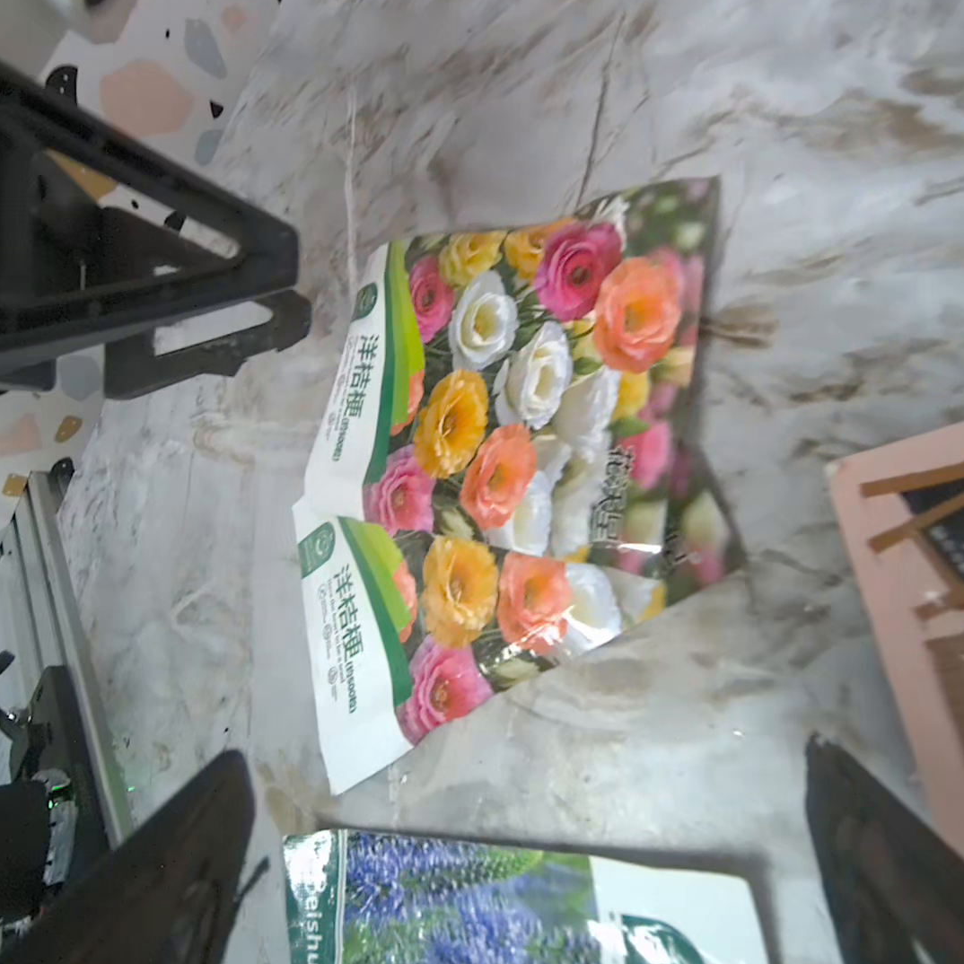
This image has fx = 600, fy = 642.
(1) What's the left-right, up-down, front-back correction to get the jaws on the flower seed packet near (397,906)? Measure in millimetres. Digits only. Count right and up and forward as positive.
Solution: (-45, -127, 49)
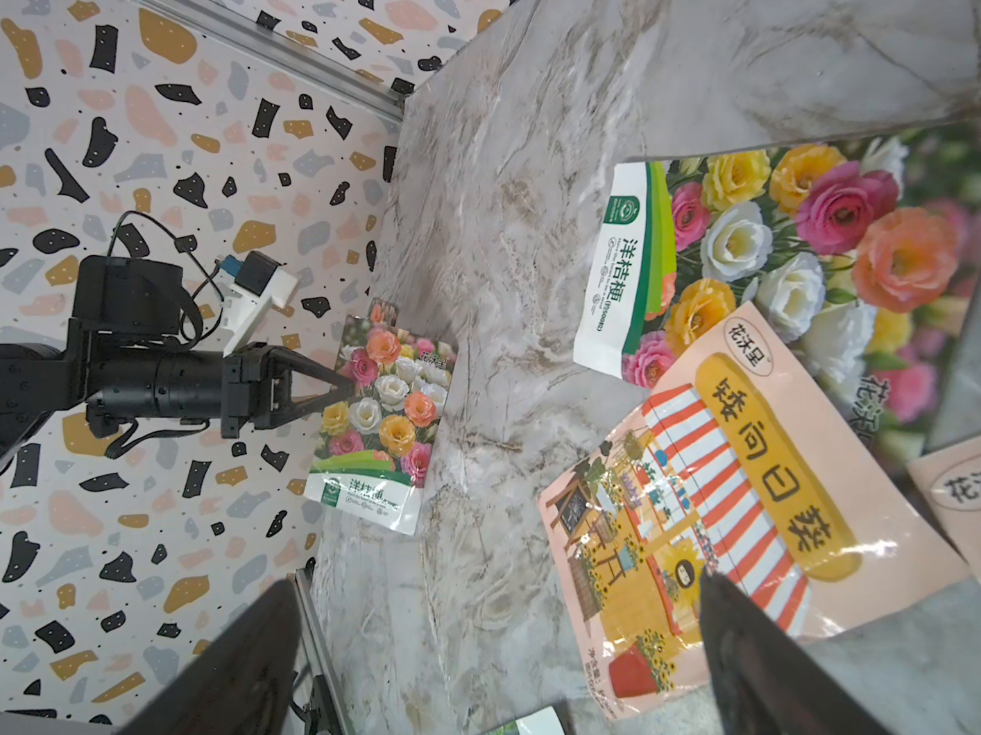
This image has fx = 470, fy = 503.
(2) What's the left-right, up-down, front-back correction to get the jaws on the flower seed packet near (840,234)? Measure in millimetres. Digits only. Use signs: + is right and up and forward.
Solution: (131, 40, 118)
